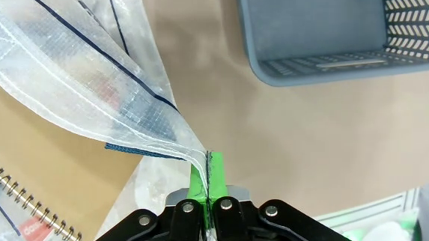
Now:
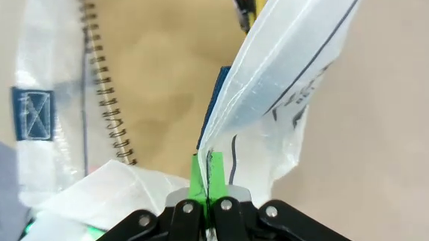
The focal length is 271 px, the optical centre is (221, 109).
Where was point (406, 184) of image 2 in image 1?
[342, 117]
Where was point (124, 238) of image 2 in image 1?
on the gripper
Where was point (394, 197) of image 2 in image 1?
[336, 136]
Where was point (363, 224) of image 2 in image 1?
[314, 179]
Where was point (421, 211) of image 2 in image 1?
[381, 137]
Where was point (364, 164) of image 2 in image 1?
[274, 118]
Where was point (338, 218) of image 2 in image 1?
[279, 183]
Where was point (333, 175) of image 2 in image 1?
[245, 144]
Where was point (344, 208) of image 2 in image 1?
[280, 171]
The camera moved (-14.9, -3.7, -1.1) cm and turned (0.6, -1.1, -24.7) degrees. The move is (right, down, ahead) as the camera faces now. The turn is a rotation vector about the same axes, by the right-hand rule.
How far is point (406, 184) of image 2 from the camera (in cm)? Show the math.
In image 1: (342, 117)
Lens distortion: too large to triangulate
Depth ≈ 36.1 cm
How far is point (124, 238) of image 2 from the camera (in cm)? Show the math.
In image 1: it moves with the camera, so can't triangulate
Depth ≈ 8.7 cm
